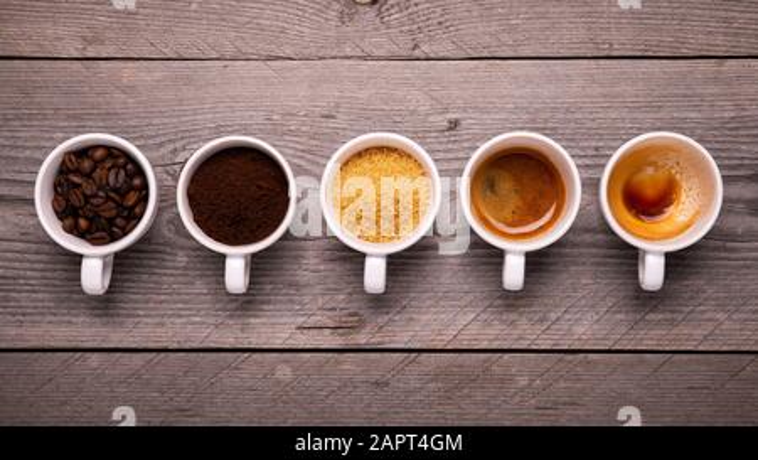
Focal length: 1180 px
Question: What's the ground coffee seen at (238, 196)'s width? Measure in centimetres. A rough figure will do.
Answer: It measures about 5 centimetres.

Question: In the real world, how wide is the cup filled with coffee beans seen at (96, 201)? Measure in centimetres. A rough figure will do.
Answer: Around 7 centimetres, I'd say.

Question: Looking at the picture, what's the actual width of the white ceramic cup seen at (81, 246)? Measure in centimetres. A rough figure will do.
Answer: Probably around 6 centimetres.

